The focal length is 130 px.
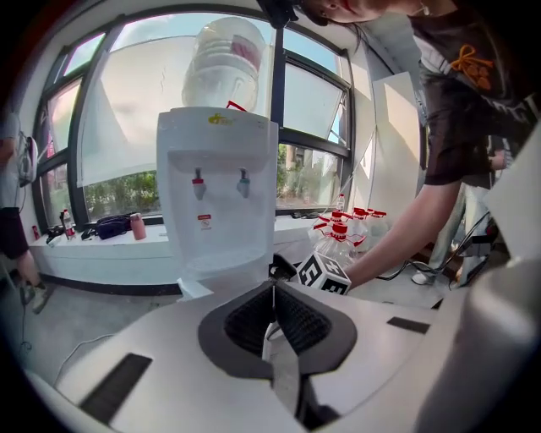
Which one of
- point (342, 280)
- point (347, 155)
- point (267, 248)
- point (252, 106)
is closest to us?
point (342, 280)

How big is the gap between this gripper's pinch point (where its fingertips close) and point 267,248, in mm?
307

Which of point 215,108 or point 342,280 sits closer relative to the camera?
point 342,280

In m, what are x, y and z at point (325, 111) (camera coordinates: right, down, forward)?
(0.517, -1.062, 0.998)

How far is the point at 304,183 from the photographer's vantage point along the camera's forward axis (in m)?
1.214

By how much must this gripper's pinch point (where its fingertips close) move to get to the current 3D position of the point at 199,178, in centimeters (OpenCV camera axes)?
(-17.8, -14.3, 15.3)

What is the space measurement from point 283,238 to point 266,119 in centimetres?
65.9

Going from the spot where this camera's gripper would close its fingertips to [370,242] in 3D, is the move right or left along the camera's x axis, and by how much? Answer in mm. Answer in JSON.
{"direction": "right", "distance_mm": 759}

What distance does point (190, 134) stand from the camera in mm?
220

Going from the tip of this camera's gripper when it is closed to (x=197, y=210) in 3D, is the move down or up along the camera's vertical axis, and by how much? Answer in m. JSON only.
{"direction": "up", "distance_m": 0.073}

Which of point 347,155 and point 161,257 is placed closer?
point 161,257

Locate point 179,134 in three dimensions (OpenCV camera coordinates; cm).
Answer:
(-20.1, -18.1, 20.9)

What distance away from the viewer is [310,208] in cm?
120.2

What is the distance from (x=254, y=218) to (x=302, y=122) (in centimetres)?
107.0

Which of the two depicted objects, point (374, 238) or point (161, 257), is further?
point (374, 238)

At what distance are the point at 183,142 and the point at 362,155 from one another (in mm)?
1535

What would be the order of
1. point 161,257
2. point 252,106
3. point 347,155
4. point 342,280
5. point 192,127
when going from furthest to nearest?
point 347,155 → point 252,106 → point 161,257 → point 192,127 → point 342,280

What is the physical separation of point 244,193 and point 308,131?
3.494ft

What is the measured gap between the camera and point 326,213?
1.267 meters

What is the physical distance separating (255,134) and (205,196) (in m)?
0.197

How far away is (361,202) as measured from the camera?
121.2 cm

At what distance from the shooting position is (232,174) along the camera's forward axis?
11.84 inches

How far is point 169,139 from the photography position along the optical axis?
204mm

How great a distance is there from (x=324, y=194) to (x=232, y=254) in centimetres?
126.1

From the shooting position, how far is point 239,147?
11.01 inches

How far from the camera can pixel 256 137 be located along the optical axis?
29.0 cm

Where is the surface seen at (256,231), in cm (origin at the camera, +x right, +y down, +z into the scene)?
(-5.0, 4.1, 38.8)
